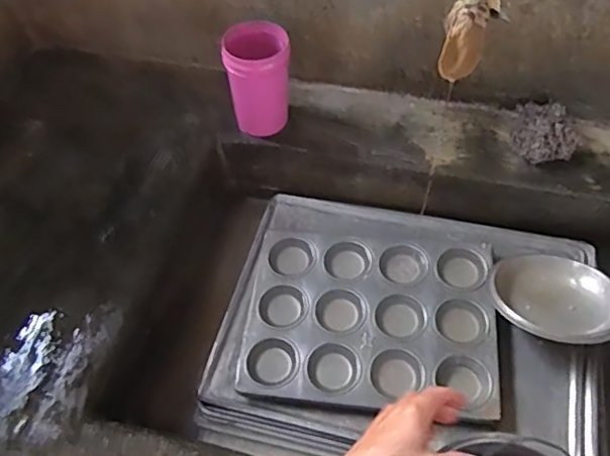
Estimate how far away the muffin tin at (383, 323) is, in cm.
76.7
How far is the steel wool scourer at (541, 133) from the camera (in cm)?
81.5
